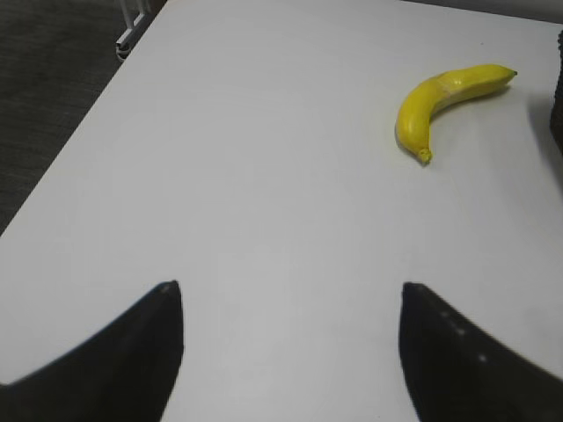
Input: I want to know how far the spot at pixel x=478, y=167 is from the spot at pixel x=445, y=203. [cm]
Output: 6.2
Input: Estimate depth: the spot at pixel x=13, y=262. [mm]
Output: 340
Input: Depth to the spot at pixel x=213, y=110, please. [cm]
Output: 45.5
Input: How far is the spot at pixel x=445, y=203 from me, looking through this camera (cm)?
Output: 39.1
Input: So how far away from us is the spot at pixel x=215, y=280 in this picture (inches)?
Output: 13.3
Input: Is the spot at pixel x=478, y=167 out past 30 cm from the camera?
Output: yes
